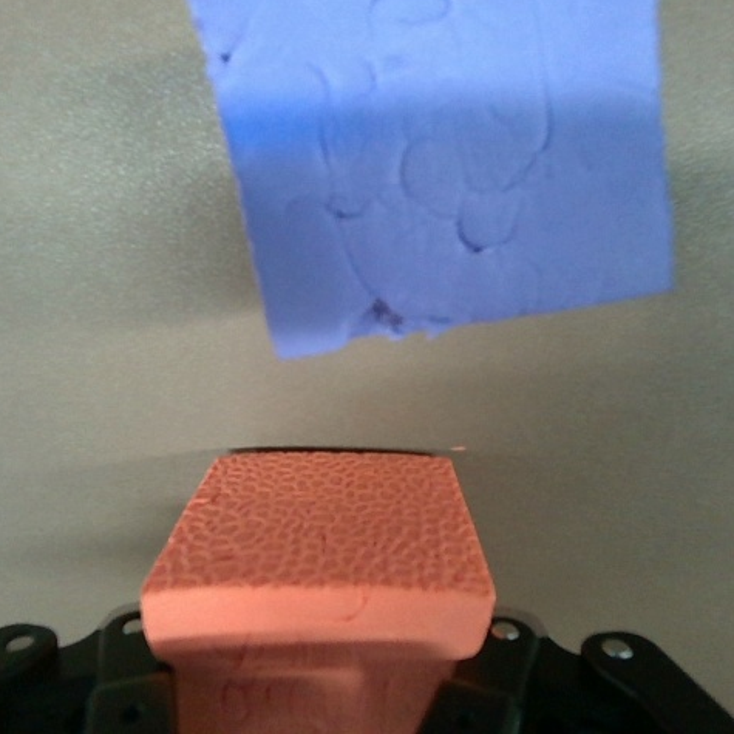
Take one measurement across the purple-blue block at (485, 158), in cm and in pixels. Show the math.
True span ≈ 6.0 cm
Endpoints: (237, 174), (663, 147)
Span in pixels = √((663 − 237)² + (174 − 147)²) = 427 px
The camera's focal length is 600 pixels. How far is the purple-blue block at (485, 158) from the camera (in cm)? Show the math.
Depth = focal length × true span / span in pixels = 600 × 6.0 / 427 = 8.4 cm
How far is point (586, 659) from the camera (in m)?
0.107
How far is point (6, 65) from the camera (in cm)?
13.3
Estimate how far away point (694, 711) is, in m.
0.092
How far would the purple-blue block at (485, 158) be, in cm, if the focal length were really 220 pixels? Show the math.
Depth = focal length × true span / span in pixels = 220 × 6.0 / 427 = 3.1 cm
